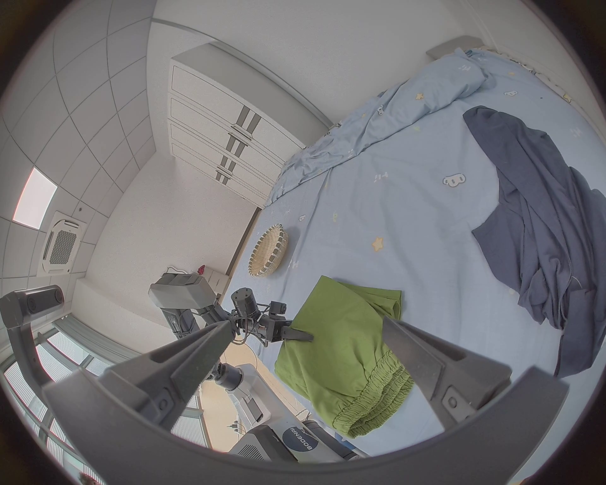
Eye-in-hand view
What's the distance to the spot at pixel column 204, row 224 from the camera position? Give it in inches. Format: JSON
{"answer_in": 127.6}

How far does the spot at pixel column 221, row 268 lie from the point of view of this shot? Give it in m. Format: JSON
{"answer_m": 3.449}

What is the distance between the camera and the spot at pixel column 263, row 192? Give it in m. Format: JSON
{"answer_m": 2.270}

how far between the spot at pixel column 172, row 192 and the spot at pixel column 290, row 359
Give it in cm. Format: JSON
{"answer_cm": 401.1}

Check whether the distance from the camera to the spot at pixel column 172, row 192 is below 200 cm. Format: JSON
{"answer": false}

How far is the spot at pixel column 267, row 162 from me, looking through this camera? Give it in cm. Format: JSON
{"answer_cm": 167.3}

